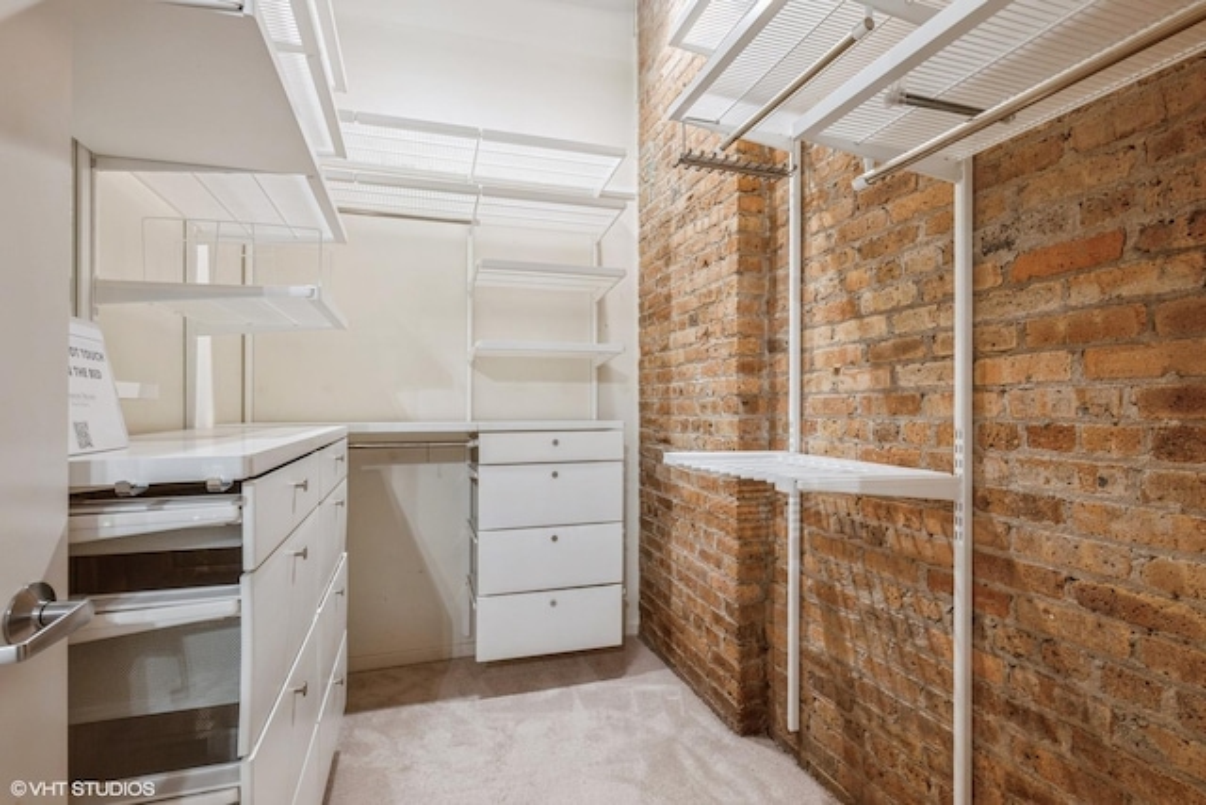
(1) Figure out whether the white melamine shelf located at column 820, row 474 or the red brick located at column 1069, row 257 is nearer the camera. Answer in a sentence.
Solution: Between the red brick located at column 1069, row 257 and the white melamine shelf located at column 820, row 474, the one closer to the camera is the red brick.
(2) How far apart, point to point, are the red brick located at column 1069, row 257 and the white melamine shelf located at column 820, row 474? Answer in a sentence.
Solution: In the real scene, the red brick located at column 1069, row 257 and the white melamine shelf located at column 820, row 474 are separated by 52 centimeters, point to point.
